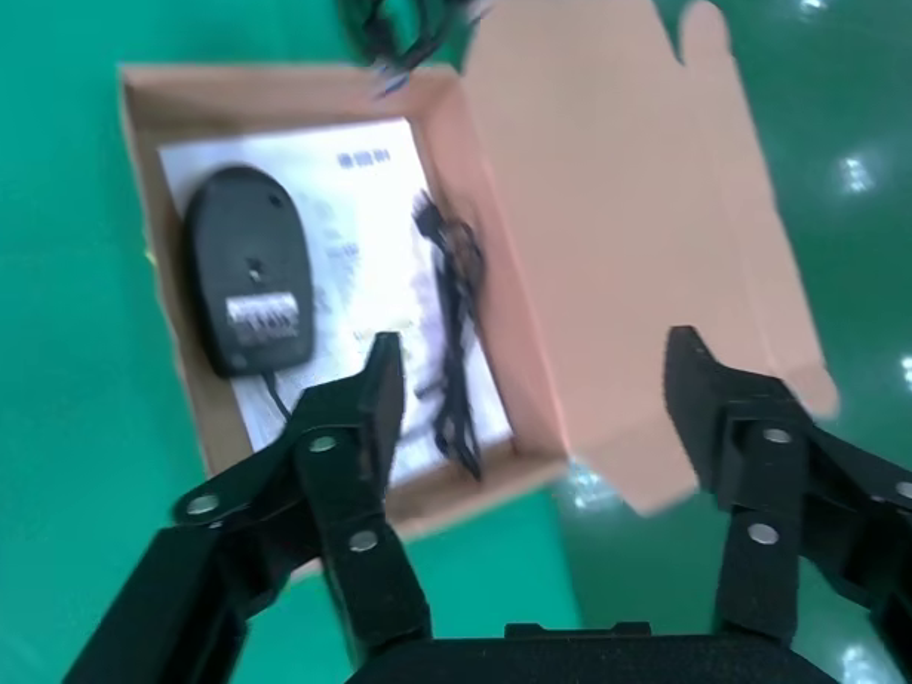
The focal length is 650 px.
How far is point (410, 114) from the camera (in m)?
0.410
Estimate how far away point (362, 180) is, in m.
0.393
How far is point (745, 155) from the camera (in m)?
0.512
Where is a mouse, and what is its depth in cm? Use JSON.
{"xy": [249, 272], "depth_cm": 32.6}
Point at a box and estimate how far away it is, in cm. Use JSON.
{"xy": [586, 135], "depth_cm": 42.7}
